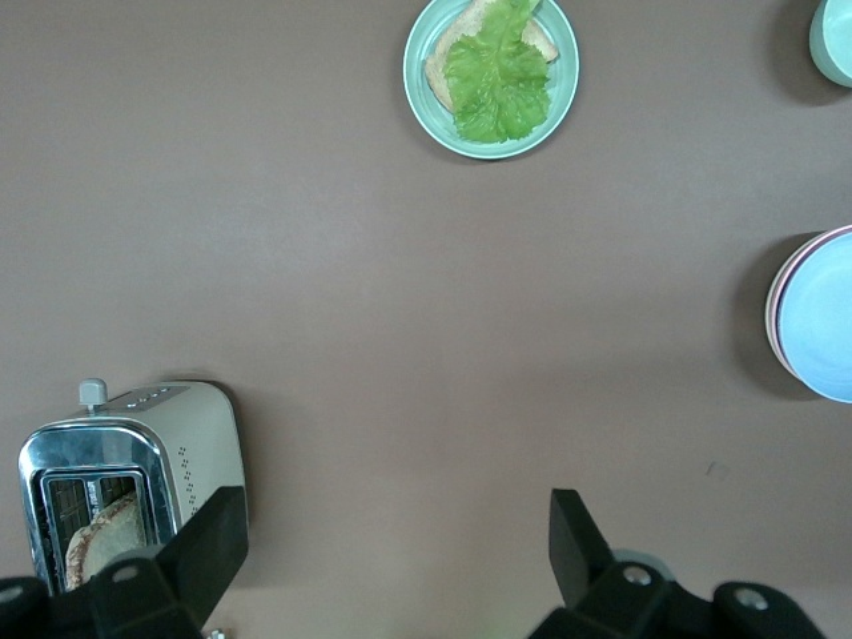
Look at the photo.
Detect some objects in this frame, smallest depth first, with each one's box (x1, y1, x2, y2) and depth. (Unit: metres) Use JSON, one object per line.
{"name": "bread slice", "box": [65, 493, 145, 590], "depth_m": 0.501}
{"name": "silver toaster", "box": [19, 379, 245, 595], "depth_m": 0.504}
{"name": "bread slice", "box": [425, 0, 559, 112], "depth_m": 0.574}
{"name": "green lettuce leaf", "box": [443, 0, 550, 142], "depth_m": 0.574}
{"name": "blue plate", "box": [403, 0, 579, 160], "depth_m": 0.585}
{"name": "blue plate", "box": [779, 234, 852, 402], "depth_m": 0.603}

